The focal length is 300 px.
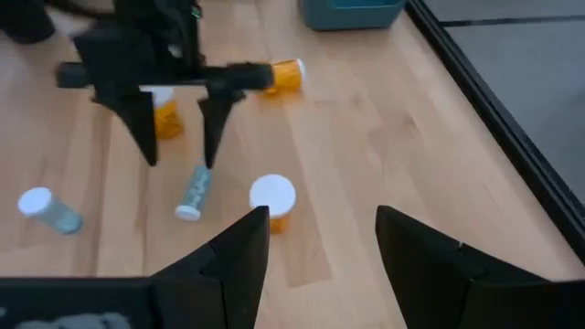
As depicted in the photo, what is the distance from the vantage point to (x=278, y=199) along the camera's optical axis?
284mm

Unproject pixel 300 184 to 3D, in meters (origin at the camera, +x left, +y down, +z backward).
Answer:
(-0.008, 0.023, -0.368)

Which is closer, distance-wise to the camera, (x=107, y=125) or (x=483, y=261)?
(x=483, y=261)

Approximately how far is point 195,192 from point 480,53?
225.2cm

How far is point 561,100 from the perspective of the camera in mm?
1778

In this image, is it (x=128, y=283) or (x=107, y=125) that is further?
(x=107, y=125)

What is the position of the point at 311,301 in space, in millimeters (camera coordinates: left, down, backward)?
(-17, 138, -299)

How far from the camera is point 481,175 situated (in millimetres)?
400

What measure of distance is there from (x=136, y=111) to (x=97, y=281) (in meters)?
0.27

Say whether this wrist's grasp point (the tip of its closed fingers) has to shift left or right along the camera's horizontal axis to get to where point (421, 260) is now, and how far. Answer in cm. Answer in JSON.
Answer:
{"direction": "right", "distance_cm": 2.2}

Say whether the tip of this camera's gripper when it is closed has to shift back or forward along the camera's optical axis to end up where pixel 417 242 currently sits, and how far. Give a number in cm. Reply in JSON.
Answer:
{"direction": "back", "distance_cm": 3.3}

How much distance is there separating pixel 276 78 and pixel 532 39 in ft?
8.23

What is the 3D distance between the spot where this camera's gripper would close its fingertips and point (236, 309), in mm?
50

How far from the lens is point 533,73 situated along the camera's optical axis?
74.47 inches

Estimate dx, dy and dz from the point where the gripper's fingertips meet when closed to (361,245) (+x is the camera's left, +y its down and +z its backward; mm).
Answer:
(-66, 72, -226)

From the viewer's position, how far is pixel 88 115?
0.39 m

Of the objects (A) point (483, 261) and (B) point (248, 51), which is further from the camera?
(B) point (248, 51)

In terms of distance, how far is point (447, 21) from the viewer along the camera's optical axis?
211.5 cm

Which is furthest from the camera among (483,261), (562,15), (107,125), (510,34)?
(562,15)

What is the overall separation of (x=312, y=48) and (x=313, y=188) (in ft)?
0.88

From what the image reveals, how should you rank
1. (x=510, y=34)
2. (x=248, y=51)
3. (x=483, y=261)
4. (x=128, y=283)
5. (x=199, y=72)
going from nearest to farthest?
(x=128, y=283) < (x=483, y=261) < (x=199, y=72) < (x=248, y=51) < (x=510, y=34)

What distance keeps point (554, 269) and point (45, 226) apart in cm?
57.1

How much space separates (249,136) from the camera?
0.40 m

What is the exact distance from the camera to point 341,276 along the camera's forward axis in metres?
0.32

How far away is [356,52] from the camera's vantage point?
51.1cm

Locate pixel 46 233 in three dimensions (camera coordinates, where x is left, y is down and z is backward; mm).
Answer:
(262, 72, -310)

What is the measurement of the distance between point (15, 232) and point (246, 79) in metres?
0.30
